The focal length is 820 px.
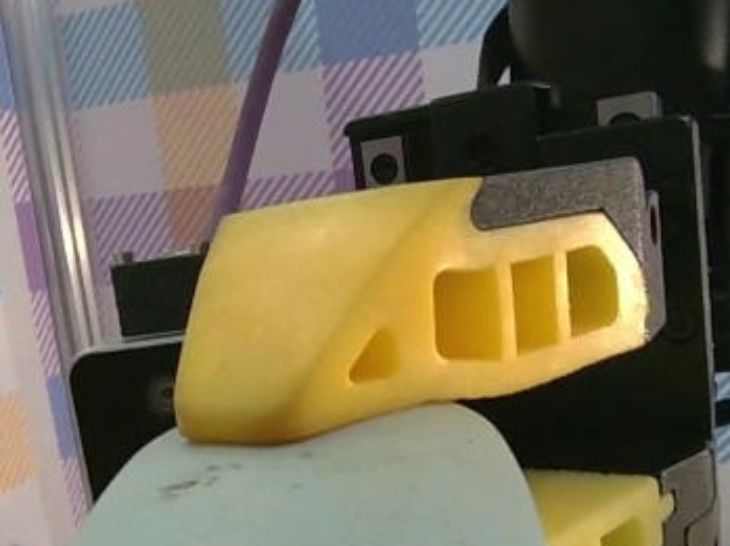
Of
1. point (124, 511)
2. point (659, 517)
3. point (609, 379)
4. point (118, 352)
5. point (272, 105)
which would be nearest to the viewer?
point (124, 511)

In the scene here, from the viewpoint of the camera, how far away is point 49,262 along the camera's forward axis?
0.817 m

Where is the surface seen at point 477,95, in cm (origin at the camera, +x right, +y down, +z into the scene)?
(2.0, -3.1, 14.9)

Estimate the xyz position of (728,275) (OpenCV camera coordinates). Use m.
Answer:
(0.095, 0.001, 0.220)

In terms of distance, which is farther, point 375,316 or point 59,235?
point 59,235

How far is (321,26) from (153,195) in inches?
9.03

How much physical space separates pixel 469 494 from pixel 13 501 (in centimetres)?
79.1

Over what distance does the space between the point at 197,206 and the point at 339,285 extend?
726 millimetres

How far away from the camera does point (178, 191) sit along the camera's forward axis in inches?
31.14

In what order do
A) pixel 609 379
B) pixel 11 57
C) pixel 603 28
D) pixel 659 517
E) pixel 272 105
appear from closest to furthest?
pixel 659 517 → pixel 609 379 → pixel 603 28 → pixel 272 105 → pixel 11 57

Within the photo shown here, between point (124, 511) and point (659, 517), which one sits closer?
point (124, 511)

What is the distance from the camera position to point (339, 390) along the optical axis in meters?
0.077

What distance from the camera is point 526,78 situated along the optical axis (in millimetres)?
219

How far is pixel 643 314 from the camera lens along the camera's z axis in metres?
0.113

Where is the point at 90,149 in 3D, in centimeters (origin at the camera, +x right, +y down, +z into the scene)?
(-27.3, -12.2, 81.6)

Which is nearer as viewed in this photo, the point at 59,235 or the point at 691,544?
the point at 691,544

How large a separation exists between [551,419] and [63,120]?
2.510 feet

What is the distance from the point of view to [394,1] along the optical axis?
0.697m

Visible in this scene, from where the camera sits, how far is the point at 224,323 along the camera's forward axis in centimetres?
8.4

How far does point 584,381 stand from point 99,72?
752mm

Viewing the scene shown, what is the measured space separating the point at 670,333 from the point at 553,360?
0.044 metres

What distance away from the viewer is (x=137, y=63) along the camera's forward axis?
0.783 metres

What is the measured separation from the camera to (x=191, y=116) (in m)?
0.774
